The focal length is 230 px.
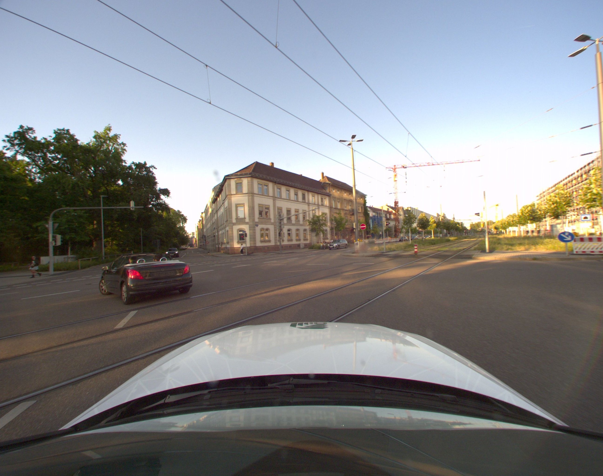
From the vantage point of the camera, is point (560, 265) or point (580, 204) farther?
point (580, 204)

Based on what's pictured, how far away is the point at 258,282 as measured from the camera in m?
8.64

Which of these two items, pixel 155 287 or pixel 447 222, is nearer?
pixel 155 287

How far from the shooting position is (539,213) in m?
31.2

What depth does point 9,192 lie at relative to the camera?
26.6m

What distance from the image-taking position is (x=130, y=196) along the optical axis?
112ft

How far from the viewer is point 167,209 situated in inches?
1528

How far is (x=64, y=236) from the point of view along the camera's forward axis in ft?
72.5

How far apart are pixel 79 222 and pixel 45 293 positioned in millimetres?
18900

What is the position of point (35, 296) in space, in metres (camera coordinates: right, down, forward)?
(-10.38, 2.27, 8.68)

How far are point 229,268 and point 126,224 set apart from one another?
31.5 m

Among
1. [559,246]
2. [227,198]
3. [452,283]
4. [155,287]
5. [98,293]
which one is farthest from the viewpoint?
[227,198]

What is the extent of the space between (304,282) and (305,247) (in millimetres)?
37791

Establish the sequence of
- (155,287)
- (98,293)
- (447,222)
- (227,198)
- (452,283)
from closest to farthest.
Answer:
(155,287) < (452,283) < (98,293) < (227,198) < (447,222)

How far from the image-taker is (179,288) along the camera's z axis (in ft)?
21.0

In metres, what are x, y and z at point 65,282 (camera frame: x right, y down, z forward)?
(-14.17, 2.66, 13.30)

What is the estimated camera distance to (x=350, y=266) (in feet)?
39.1

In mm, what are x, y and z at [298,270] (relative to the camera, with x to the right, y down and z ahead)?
(-385, 1698, 11382)

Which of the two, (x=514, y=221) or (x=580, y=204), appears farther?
(x=514, y=221)

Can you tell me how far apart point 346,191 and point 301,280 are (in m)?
55.1

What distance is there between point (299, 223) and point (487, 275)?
124ft

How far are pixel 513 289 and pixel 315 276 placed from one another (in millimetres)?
6128

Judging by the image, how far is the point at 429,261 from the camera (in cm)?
1244
